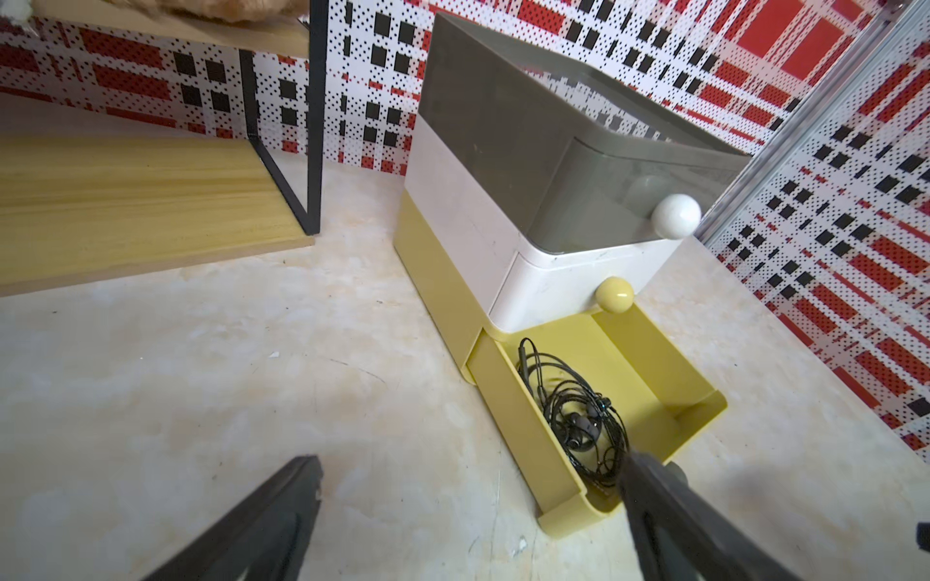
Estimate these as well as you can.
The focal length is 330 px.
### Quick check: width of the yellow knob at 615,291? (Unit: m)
0.028 m

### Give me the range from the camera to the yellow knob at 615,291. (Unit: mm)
259 mm

